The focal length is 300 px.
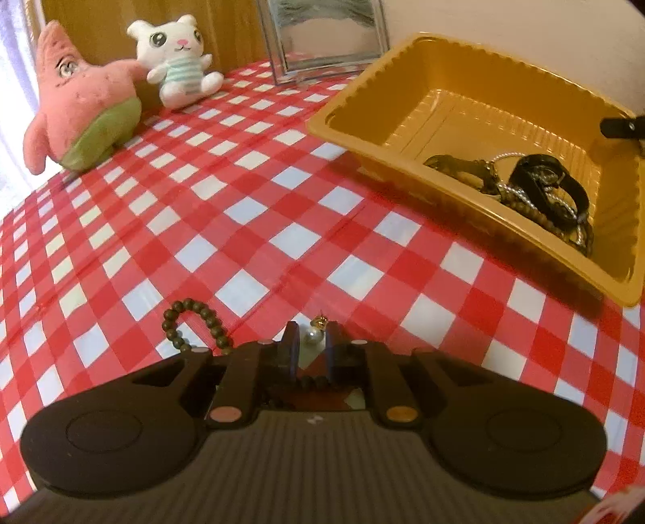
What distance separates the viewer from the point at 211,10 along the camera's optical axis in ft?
1.359

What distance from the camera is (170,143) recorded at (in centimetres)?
34.5

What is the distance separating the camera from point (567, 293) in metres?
0.167

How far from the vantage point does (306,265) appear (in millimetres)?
204

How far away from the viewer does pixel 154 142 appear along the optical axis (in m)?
0.354

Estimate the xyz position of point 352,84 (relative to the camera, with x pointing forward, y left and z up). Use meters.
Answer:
(0.236, -0.033, 0.152)

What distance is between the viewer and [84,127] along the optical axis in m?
0.282

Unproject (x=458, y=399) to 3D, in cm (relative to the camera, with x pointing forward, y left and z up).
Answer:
(6.1, -3.5, -3.5)

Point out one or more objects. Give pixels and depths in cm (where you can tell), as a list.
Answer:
- yellow plastic tray [476, 105]: 27.2 cm
- pink star plush [85, 117]: 27.5 cm
- black watch [552, 181]: 18.4 cm
- dark beaded bracelet [194, 323]
- small pearl-and-gold earring [313, 331]: 16.8 cm
- white bunny plush [177, 61]: 36.2 cm

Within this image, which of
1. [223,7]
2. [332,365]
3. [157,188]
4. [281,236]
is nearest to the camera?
[332,365]

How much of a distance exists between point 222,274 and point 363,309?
0.326 ft

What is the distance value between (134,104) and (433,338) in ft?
1.551

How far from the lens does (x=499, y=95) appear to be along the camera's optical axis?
252 mm

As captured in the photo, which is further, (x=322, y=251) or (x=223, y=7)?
(x=223, y=7)

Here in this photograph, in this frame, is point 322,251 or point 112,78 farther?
point 112,78

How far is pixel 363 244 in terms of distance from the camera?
0.695 ft

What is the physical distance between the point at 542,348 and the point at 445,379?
13.5 cm

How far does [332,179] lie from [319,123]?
0.057m
